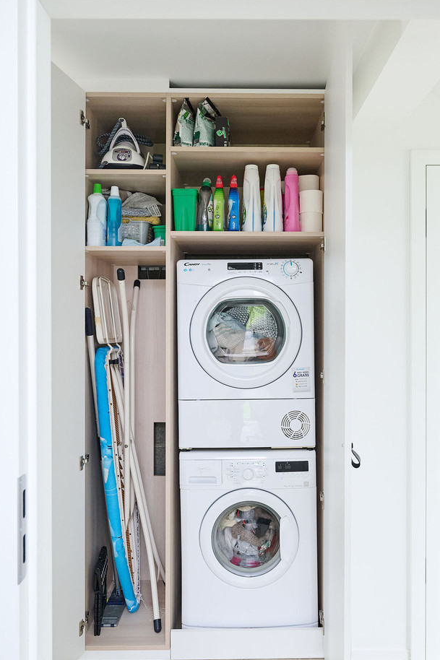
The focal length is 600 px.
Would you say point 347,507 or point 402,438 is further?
point 402,438

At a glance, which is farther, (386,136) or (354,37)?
(386,136)

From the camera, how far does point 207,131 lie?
2.54 meters

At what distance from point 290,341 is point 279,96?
3.44 feet

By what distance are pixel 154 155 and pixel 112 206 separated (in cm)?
51

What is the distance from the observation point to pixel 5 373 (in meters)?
1.04

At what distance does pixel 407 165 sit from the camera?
8.15 ft

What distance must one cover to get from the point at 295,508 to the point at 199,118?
171 centimetres

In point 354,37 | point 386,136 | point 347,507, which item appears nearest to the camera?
point 347,507

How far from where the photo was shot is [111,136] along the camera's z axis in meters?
2.59

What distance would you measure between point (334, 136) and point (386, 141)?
23.2 inches

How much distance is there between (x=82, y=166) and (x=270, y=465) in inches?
57.9

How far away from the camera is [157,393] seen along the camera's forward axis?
3.04m

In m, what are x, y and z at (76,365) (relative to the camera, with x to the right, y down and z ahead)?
(-0.57, 0.14, 2.41)

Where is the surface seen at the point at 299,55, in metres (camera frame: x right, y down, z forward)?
(0.31, -1.07, 2.29)

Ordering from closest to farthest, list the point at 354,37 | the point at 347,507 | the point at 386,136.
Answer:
the point at 347,507, the point at 354,37, the point at 386,136

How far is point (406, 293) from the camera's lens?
2.51 metres

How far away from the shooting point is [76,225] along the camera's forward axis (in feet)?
7.86

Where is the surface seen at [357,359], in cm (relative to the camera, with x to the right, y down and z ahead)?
(59, 12, 253)

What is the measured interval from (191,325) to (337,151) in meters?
0.99

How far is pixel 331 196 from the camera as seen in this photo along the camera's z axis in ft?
6.78

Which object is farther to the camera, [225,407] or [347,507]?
[225,407]

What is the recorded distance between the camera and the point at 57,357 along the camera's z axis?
2.17 metres
